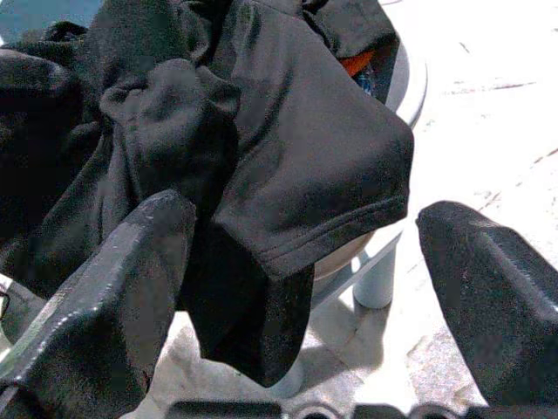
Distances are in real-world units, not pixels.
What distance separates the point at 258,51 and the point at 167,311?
0.227 meters

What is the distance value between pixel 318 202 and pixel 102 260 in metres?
0.150

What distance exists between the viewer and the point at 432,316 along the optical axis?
68.4cm

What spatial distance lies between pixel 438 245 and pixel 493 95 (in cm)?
115.5

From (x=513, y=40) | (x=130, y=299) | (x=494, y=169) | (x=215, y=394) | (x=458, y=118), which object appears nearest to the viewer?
(x=130, y=299)

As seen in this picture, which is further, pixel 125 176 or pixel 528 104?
pixel 528 104

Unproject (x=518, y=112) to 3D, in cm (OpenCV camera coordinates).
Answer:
(67.3, -27.0, 98.0)

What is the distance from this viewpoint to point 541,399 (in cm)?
6.0

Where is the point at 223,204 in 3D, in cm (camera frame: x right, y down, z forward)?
(-3.2, -0.2, 19.7)

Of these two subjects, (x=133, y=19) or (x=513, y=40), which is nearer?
(x=133, y=19)

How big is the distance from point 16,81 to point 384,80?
0.280m

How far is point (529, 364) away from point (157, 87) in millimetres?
179

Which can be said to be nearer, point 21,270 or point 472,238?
point 472,238

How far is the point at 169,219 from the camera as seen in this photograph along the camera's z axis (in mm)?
87

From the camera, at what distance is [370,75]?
323 millimetres

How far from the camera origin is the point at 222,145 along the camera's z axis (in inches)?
8.14

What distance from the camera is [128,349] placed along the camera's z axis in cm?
6.5

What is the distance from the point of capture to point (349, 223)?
210 mm

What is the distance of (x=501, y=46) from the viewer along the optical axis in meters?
1.156

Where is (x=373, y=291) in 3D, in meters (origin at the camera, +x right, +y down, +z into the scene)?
(0.177, 0.161, 0.665)

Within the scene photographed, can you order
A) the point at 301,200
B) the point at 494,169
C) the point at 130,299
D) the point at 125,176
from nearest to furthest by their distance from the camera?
the point at 130,299, the point at 125,176, the point at 301,200, the point at 494,169

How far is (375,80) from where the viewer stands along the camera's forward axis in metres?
0.327

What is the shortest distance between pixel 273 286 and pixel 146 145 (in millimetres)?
109
